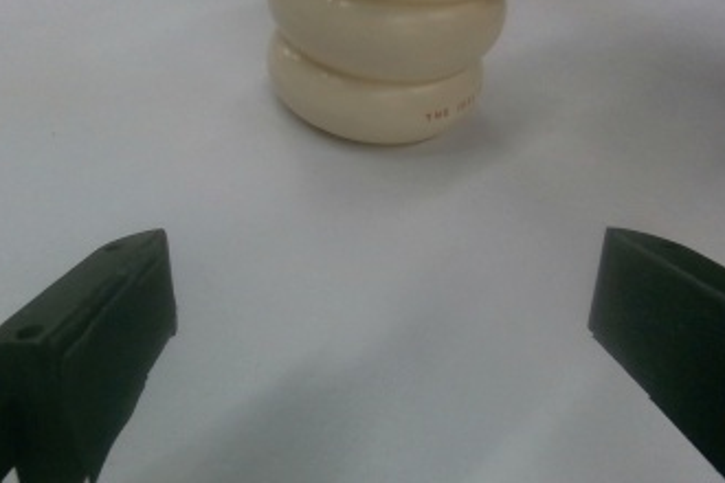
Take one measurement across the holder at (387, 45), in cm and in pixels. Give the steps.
Actual size ~ 9.2 cm
Edges: (271, 50), (488, 50)
Size in the image = 488 - 271 = 217 px
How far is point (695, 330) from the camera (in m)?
0.072
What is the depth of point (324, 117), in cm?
20.5
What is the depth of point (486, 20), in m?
0.184
